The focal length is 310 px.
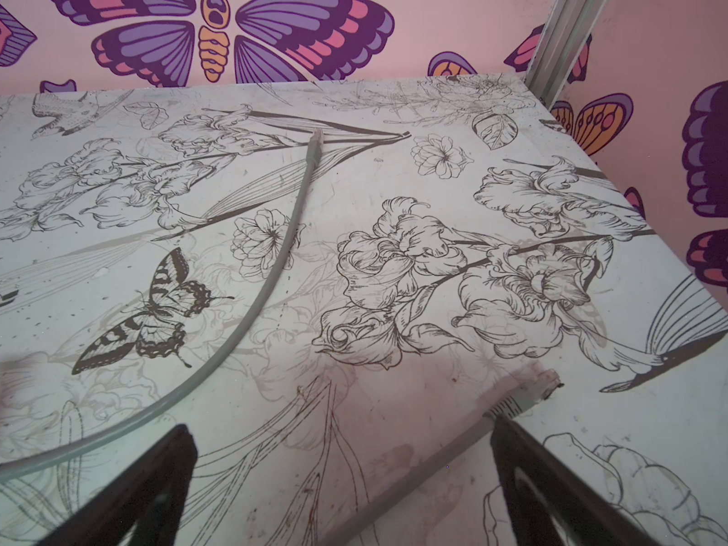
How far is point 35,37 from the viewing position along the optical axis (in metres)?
0.307

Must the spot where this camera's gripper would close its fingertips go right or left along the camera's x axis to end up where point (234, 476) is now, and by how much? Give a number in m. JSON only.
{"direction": "left", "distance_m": 0.054}

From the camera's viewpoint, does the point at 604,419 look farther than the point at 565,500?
Yes

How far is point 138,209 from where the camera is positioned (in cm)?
23.6

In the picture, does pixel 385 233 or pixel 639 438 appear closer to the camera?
pixel 639 438

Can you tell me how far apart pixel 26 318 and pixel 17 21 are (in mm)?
339

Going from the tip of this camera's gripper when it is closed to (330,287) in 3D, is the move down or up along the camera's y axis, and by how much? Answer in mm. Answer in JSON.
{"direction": "up", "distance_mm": 40}

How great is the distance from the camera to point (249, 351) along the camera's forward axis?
177 millimetres

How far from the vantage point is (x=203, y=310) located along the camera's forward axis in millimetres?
190

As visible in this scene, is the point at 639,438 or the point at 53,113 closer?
the point at 639,438

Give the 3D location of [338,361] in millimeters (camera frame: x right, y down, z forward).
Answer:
(-16, 47, 177)

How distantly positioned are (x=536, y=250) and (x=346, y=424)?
0.576ft

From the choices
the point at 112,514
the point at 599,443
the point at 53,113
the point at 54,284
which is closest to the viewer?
the point at 112,514

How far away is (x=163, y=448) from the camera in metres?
0.079

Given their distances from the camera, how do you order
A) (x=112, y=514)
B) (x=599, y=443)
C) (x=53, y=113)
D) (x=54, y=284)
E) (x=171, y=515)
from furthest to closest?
(x=53, y=113) → (x=54, y=284) → (x=599, y=443) → (x=171, y=515) → (x=112, y=514)

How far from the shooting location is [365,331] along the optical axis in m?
0.189

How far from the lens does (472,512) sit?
0.143 metres

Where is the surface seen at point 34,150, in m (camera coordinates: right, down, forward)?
(-0.320, -0.111, 0.273)

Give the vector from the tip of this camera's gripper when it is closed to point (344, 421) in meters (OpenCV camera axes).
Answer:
(-0.003, 0.023, 0.065)

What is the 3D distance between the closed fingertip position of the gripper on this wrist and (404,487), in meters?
0.072

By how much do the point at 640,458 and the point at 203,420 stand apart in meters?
0.217

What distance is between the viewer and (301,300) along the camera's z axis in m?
0.199

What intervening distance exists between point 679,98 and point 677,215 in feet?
0.302

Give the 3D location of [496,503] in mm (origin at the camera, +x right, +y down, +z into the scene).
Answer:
(59, 97, 146)

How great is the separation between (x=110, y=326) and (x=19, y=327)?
56mm

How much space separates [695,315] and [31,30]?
0.635 meters

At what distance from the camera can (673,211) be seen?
28.9cm
